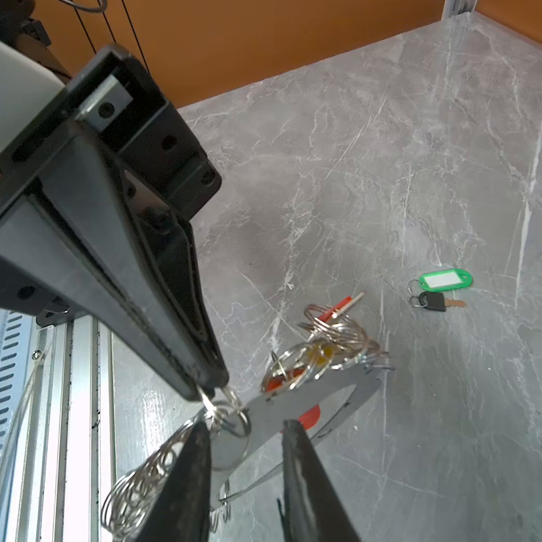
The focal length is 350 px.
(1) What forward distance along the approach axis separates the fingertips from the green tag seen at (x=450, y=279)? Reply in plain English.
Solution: Depth-wise, along the approach, the green tag seen at (x=450, y=279) lies in front of the fingers by 22.6 cm.
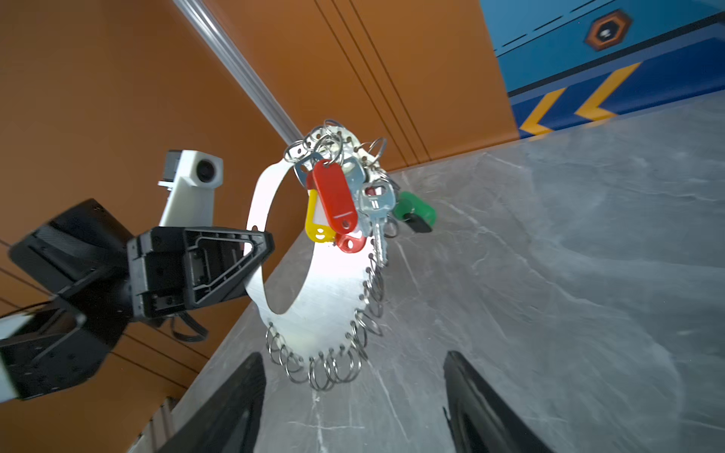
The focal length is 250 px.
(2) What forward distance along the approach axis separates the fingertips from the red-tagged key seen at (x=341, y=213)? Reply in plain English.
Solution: Depth-wise, along the approach, the red-tagged key seen at (x=341, y=213) lies in front of the fingers by 8.9 cm.
